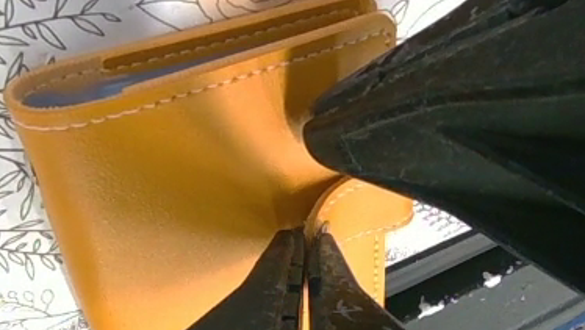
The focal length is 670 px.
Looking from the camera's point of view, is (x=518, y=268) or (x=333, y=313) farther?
(x=518, y=268)

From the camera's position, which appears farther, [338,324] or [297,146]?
[297,146]

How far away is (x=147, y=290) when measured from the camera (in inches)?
5.68

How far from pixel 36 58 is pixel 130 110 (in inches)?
0.78

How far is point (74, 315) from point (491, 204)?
0.340 feet

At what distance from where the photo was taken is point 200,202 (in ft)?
0.451

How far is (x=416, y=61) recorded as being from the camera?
107 millimetres

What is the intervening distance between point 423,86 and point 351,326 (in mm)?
38

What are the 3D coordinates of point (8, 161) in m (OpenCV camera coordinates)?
(-0.055, -0.001, 0.132)

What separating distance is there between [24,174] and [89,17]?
0.117ft

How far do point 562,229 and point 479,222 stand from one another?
0.047ft

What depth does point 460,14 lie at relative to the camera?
10.2 centimetres

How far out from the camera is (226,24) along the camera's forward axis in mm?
131

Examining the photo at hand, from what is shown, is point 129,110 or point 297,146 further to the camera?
point 297,146

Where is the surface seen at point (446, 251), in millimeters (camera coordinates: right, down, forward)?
(52, 29, 224)

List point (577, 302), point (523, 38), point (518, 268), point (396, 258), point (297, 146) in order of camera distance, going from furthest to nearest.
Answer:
point (577, 302) > point (518, 268) > point (396, 258) > point (297, 146) > point (523, 38)

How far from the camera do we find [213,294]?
153 millimetres

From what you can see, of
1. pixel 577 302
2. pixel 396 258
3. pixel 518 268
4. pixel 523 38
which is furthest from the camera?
pixel 577 302

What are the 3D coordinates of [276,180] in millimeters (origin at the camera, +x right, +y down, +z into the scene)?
(-3, 3, 143)

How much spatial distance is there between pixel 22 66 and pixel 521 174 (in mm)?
88

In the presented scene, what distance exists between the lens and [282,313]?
0.096m

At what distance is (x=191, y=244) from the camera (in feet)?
0.466

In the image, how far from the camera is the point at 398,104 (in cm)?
10.7
